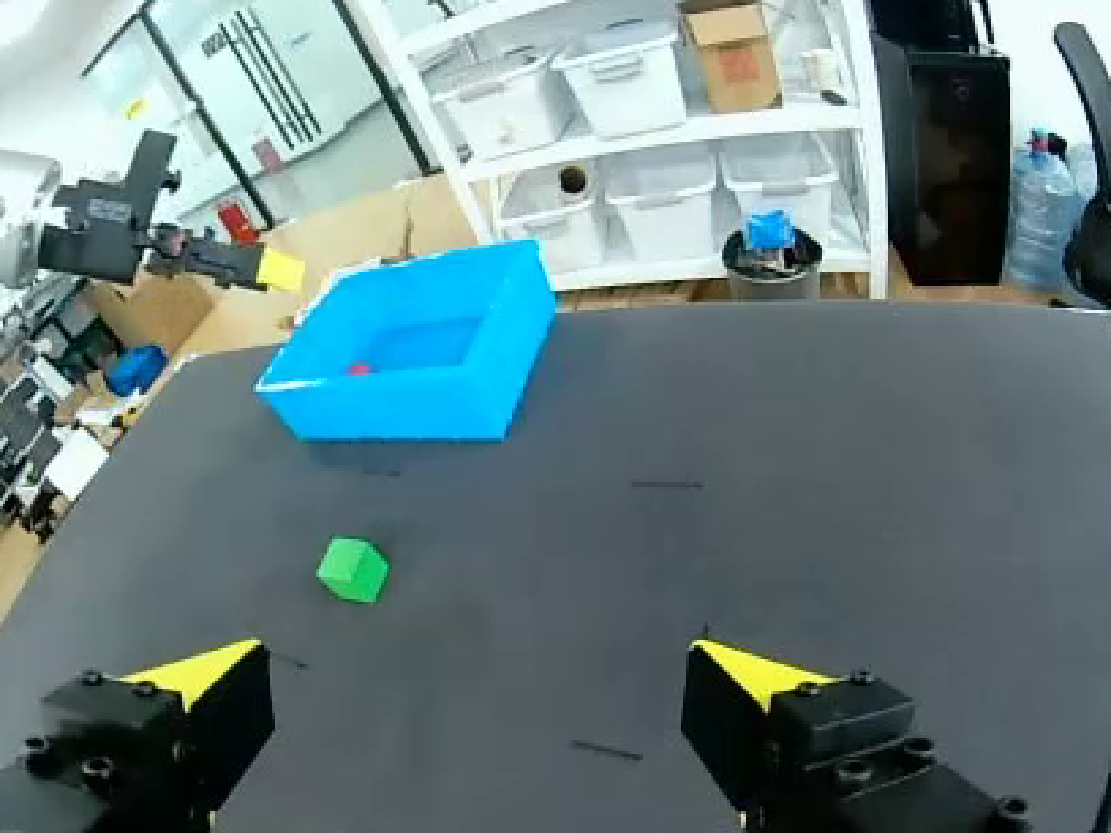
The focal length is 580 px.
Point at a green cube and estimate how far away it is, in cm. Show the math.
Position in the image: (349, 570)
Edge pixels: (325, 556), (384, 585)
Apparent size = sqrt((384 - 325)**2 + (585 - 556)**2) = 66 px
True size ~ 4.2 cm
Depth = focal length * true size / apparent size = 580 * 4.2 / 66 = 36.9 cm
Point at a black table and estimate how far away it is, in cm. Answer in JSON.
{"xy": [807, 524], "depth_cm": 28.1}
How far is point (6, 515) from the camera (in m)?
2.599
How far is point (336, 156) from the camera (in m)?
3.533
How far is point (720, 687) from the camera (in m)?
0.100
